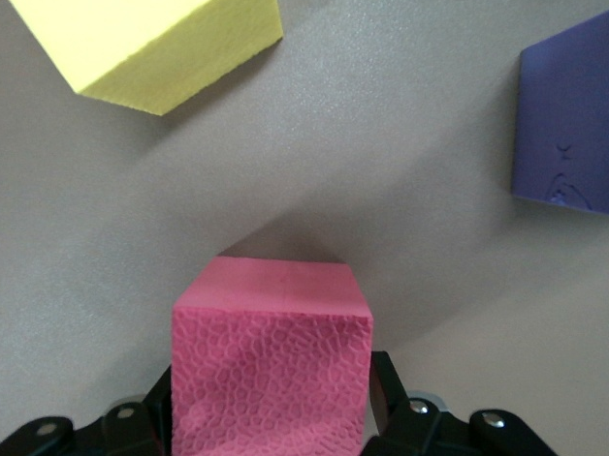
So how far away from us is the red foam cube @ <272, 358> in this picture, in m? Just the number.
0.11
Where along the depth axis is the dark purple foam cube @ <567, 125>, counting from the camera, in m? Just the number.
0.12
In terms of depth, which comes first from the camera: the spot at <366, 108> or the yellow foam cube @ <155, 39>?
yellow foam cube @ <155, 39>
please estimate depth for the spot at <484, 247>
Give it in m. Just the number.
0.16
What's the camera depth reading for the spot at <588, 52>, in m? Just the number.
0.11
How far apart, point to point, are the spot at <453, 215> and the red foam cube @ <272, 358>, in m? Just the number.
0.10
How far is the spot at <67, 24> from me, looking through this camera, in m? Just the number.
0.10
